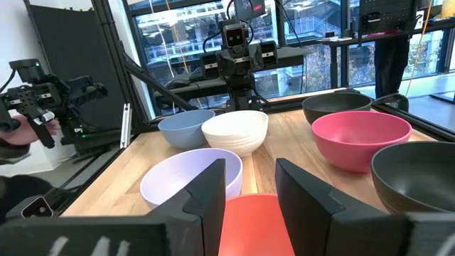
### Is the strip of image to the left of the black bowl near (x=413, y=166) narrower than the strip to its right?
no

### Imagine arms parked at each side of the frame. Which arm, left or right, would need to stretch less to reach the black bowl near (x=413, y=166)?
right

